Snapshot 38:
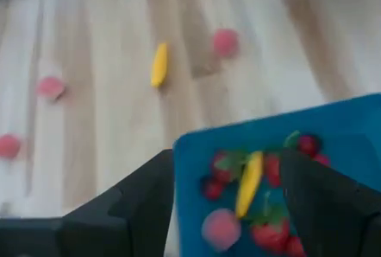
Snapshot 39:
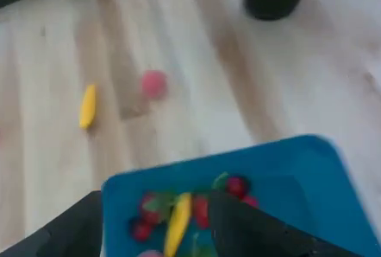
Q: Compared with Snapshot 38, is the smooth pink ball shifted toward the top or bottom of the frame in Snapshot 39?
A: Bottom
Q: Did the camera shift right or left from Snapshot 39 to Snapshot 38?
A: Left
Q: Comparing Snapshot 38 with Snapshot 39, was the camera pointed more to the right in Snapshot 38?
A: No
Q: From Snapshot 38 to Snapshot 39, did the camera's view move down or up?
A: Up
